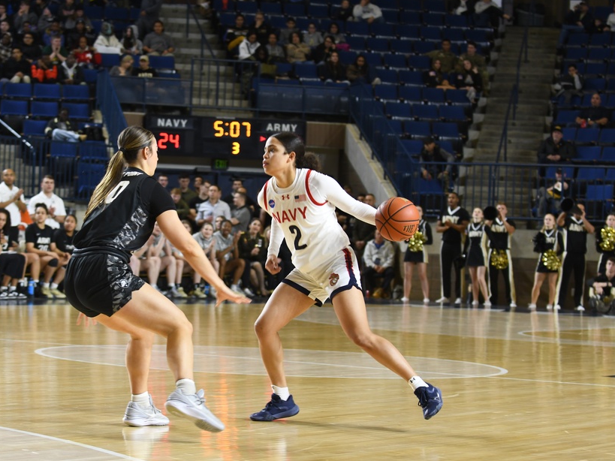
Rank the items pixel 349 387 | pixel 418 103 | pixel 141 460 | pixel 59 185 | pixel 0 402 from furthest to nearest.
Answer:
1. pixel 418 103
2. pixel 59 185
3. pixel 349 387
4. pixel 0 402
5. pixel 141 460

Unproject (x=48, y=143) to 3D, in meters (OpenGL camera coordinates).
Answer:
(-4.86, 1.63, -20.21)

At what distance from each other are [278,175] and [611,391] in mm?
3156

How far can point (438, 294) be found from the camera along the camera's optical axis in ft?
68.2

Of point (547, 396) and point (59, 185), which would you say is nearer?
point (547, 396)

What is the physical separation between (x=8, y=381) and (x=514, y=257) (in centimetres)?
1415

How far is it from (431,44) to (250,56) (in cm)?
499

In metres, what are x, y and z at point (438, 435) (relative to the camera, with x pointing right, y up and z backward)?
(0.71, -1.12, -5.93)

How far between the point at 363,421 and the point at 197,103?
18.4m

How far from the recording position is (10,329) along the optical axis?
12.1m

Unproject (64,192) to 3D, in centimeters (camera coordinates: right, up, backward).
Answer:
(-460, 72, -2038)

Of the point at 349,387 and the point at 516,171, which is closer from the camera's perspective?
the point at 349,387

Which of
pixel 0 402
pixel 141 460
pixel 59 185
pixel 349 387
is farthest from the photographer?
pixel 59 185

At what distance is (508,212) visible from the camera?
2180 centimetres

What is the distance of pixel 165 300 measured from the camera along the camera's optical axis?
589cm

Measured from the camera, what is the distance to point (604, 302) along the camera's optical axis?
18.3 metres

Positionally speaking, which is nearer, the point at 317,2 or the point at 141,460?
the point at 141,460

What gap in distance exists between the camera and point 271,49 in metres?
25.0

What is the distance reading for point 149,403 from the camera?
6.10m

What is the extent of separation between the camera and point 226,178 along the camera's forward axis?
22.2 meters

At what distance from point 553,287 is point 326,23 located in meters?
10.9

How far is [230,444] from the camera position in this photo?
5568 millimetres

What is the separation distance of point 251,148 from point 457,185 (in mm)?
4147
